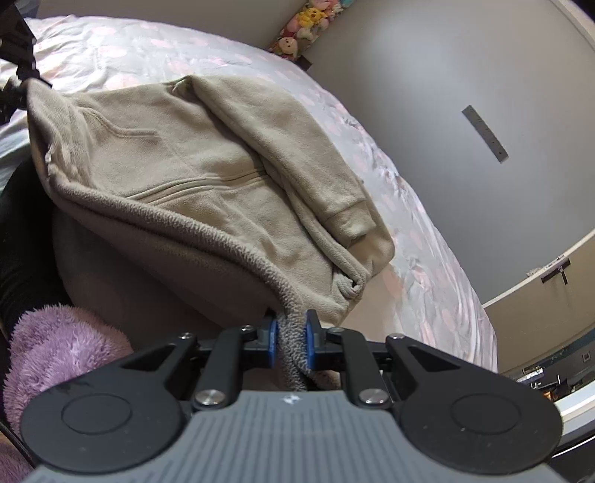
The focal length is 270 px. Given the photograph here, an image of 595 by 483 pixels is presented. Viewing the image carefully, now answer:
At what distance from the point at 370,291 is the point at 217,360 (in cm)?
46.1

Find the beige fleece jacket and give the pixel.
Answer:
(208, 174)

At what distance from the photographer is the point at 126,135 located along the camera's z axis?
0.303 meters

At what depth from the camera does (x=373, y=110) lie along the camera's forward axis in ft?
5.796

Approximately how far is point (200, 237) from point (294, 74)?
45.80 inches

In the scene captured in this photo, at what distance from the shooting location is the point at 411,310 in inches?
22.08

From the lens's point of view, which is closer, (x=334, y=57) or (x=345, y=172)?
(x=345, y=172)

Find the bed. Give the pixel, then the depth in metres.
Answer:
(427, 237), 0.903 metres

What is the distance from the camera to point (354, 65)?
67.36 inches

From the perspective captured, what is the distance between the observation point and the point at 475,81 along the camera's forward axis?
51.32 inches

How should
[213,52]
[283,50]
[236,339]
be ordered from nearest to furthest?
[236,339] < [213,52] < [283,50]

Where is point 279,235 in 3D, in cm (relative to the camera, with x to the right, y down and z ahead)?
(-1.9, -2.1, 40.9)

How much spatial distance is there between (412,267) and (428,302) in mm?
104

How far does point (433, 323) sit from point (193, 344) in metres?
0.662

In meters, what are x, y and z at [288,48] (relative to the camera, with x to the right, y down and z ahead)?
(-0.030, -1.551, 1.737)

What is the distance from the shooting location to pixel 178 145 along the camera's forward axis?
1.185ft

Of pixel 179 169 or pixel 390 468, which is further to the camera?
pixel 179 169

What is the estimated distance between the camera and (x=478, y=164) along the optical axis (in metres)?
1.489

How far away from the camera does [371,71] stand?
1.667 meters
